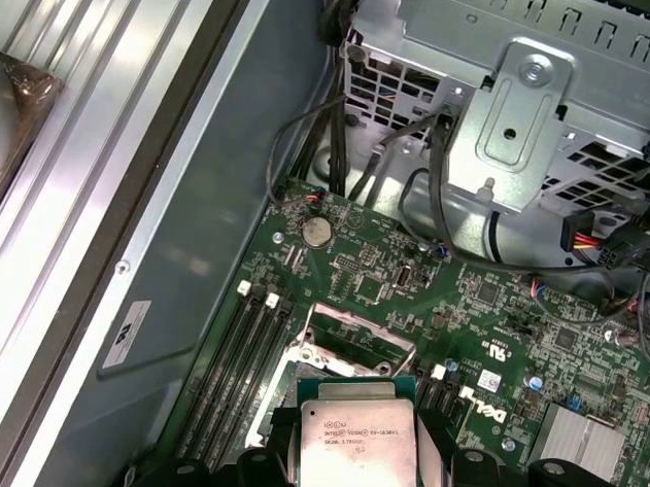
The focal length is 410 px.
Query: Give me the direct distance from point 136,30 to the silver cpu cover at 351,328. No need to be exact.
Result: My estimate is 29 centimetres.
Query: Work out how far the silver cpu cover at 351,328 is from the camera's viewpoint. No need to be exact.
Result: It's about 28 centimetres away.
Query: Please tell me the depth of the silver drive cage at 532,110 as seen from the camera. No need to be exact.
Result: About 20 centimetres.
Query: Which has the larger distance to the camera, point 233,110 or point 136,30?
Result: That's point 136,30.
